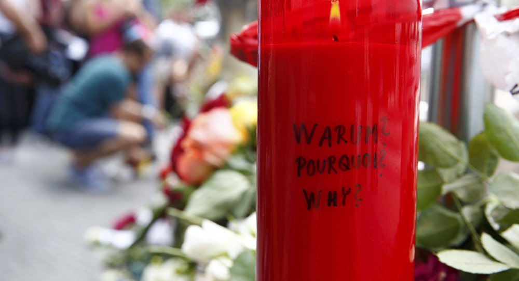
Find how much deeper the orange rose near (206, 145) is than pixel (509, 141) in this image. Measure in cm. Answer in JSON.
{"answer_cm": 13.2}

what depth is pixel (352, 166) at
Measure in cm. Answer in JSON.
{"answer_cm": 59.7}

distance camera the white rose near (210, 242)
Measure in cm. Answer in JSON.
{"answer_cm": 68.6}

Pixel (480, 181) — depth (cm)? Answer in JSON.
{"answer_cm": 66.5}

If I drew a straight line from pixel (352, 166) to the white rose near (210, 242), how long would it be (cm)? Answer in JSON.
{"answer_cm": 16.0}

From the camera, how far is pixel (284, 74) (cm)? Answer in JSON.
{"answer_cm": 59.8}

